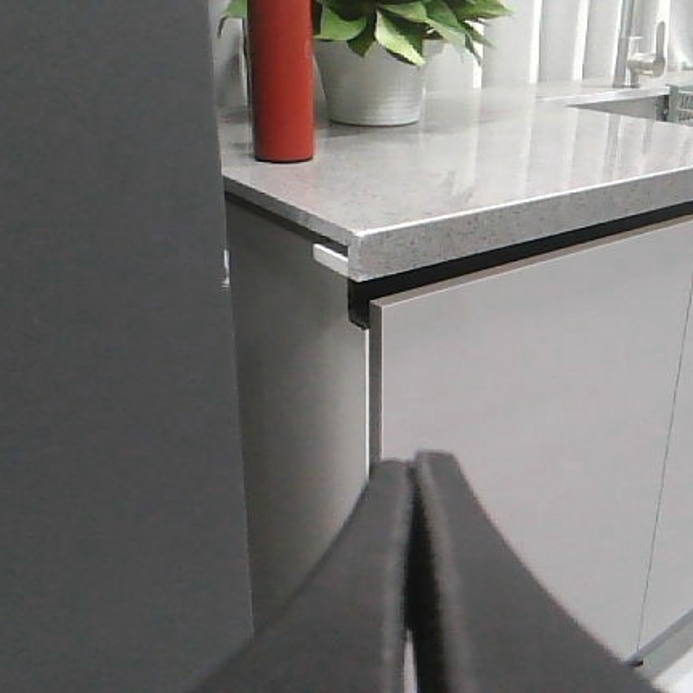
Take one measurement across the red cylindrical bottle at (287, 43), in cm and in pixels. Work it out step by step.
Physical size: about 6.6 cm
Endpoints: (248, 45), (312, 43)
Size in the image = sqrt((312 - 248)^2 + (45 - 43)^2) = 64 px
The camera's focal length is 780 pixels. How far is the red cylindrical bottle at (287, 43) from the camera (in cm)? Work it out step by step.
Depth = focal length * physical size / size in the image = 780 * 6.6 / 64 = 80.4 cm
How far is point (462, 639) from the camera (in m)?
0.069
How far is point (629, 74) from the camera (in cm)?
161.1
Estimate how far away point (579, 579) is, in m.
1.004
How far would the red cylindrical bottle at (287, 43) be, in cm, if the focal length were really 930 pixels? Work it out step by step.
Depth = focal length * physical size / size in the image = 930 * 6.6 / 64 = 95.9 cm
